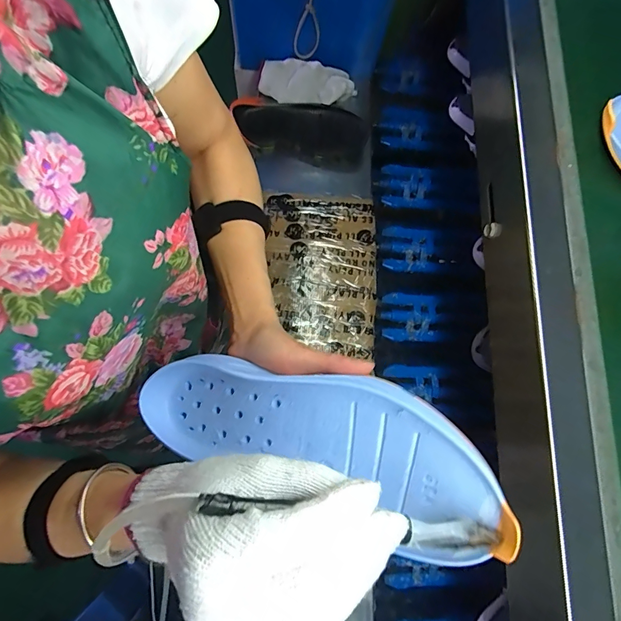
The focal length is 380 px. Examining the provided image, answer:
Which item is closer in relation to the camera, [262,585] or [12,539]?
[262,585]

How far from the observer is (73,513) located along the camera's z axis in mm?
264

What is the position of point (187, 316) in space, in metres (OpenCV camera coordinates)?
(-0.116, 0.006, 0.361)

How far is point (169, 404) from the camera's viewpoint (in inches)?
13.07

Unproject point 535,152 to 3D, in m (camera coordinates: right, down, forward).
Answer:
(0.216, -0.151, 0.369)

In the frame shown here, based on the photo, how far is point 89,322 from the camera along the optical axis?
221mm

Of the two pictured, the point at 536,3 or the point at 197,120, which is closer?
the point at 197,120

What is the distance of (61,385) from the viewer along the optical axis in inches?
9.01

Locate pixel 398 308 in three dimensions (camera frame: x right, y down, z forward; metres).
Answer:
(0.170, -0.004, 0.746)

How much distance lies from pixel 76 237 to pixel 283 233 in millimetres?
543

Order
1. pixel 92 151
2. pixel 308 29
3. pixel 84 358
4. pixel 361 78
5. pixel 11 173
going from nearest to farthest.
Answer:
1. pixel 11 173
2. pixel 92 151
3. pixel 84 358
4. pixel 308 29
5. pixel 361 78

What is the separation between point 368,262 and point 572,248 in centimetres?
39.7

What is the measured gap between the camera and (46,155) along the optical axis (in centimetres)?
17.8

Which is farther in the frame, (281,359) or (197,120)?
(197,120)

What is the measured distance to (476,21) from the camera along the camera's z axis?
0.501 metres

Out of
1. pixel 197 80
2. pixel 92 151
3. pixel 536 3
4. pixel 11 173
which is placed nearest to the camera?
pixel 11 173

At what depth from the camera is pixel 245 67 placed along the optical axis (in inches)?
31.51

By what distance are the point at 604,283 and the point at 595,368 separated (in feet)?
0.288

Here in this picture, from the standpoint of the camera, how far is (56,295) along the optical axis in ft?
0.645

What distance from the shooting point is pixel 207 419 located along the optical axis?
0.323 metres

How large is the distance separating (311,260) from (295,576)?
0.581 metres

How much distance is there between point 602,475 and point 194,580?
1.022 ft

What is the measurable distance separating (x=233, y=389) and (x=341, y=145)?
57.6 centimetres
